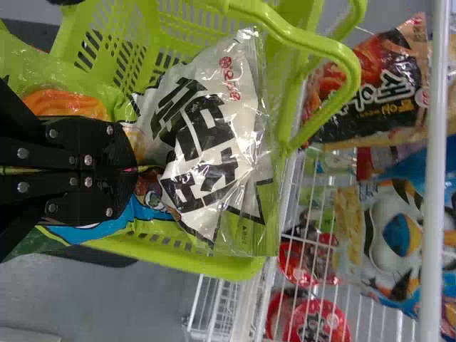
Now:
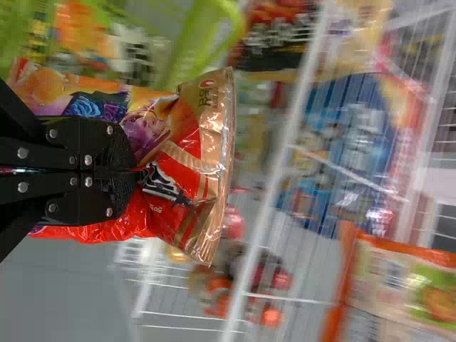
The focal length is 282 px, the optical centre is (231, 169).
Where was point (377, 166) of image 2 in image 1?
out of view
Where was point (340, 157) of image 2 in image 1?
out of view
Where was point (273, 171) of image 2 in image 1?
[426, 297]
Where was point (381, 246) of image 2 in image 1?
out of view
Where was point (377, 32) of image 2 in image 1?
out of view
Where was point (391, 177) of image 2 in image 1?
out of view
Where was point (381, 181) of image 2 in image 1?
out of view
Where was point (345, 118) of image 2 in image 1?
out of view
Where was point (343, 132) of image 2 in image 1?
out of view
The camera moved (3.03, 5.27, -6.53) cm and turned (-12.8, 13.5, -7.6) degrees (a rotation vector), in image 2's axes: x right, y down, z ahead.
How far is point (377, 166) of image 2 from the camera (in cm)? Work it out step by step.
Match in image 1: out of view, so can't triangulate
Depth by eye ≈ 41.9 cm
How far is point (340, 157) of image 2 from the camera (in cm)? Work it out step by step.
Match in image 1: out of view, so can't triangulate
Depth by eye ≈ 44.2 cm
